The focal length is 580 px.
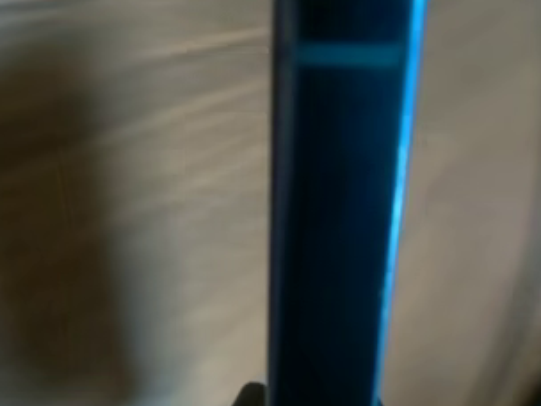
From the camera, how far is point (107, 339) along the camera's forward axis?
6.36 inches

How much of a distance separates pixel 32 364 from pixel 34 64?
0.243 feet

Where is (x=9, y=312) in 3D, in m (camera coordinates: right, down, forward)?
(-0.063, 0.027, 0.141)

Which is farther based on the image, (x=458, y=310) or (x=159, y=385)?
(x=458, y=310)

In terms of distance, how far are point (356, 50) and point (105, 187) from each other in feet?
0.40

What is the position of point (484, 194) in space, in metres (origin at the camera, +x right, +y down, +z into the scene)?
(0.117, -0.004, 0.312)

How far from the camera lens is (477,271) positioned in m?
0.32

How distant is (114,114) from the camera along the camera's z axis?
0.504 feet

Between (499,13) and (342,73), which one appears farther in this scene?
(499,13)

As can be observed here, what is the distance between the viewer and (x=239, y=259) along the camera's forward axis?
0.19 metres

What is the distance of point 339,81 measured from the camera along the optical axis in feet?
0.15

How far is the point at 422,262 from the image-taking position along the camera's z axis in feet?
0.90

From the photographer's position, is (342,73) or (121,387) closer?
(342,73)

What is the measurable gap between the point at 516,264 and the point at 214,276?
24.0cm

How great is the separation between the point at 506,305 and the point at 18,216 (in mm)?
301

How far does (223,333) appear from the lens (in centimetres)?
19.1

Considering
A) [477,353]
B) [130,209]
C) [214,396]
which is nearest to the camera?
[130,209]

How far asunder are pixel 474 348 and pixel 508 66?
159 mm

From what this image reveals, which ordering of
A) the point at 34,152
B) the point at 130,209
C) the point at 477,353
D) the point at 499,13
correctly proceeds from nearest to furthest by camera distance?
the point at 34,152 → the point at 130,209 → the point at 499,13 → the point at 477,353

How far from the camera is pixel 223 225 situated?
18.5 cm

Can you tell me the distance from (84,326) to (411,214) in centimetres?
15.8

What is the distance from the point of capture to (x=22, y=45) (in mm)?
135

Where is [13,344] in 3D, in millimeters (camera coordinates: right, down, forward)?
(-63, 35, 143)
